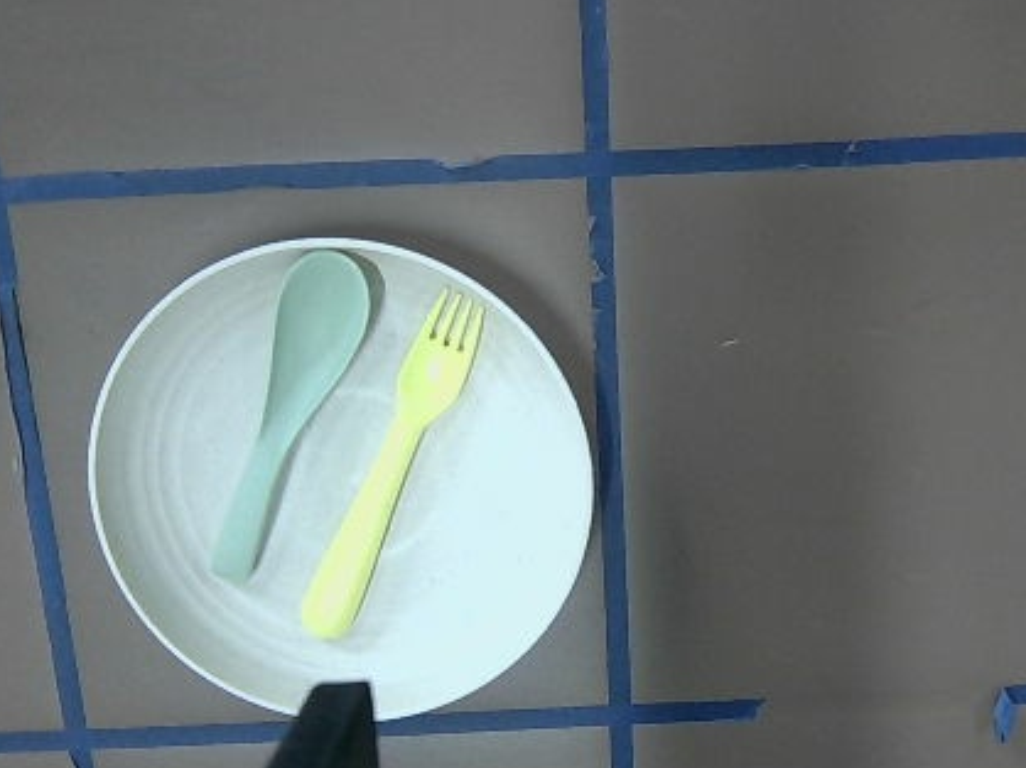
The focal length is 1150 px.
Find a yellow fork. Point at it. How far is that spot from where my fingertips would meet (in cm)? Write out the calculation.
Where the fingertips would meet: pixel (718, 706), depth: about 15.9 cm
Yellow fork: pixel (445, 347), depth: about 45.8 cm
Forward = object depth - fingertip depth = 45.8 - 15.9 = 29.9 cm
Right of the fingertips: about -8.8 cm
Down from the fingertips: about -7.1 cm
Straight-line distance = sqrt(forward^2 + right^2 + down^2) = sqrt(29.9^2 + (-8.8)^2 + (-7.1)^2) = 32.0 cm
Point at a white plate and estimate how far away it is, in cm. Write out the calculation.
Position in the image: (482, 555)
Edges: (88, 464), (591, 490)
Span in pixels = sqrt((591 - 88)^2 + (490 - 464)^2) = 504 px
True span: about 20.1 cm
Distance from the camera = focal length * true span / span in pixels = 1150 * 20.1 / 504 = 45.9 cm
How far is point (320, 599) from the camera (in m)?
0.478
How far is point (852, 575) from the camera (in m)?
0.493
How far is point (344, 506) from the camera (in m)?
0.481
